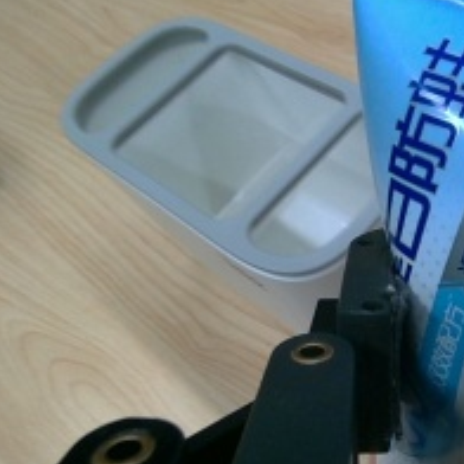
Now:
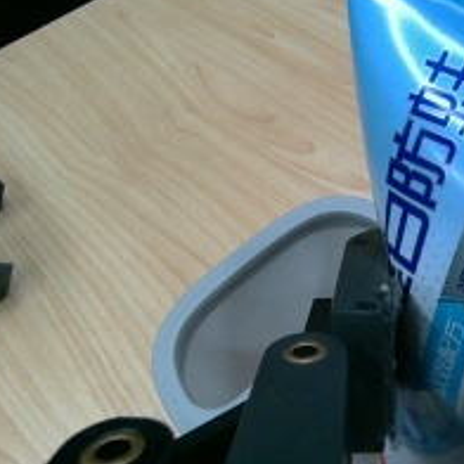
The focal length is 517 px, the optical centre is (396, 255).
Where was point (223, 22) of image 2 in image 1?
out of view
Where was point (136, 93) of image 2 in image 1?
[57, 37]
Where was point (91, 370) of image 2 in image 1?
[49, 233]
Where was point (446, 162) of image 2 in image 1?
moved
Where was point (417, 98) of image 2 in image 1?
moved
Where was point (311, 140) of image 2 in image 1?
hidden
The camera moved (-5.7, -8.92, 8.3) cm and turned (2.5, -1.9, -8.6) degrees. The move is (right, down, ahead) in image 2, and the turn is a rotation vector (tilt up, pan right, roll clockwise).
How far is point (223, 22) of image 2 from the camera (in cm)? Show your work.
Same point in image 1: out of view, so can't triangulate
Depth ~ 40.2 cm
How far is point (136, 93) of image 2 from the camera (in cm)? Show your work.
Same point in image 1: (57, 37)
Lens distortion: too large to triangulate
Depth ~ 36.5 cm
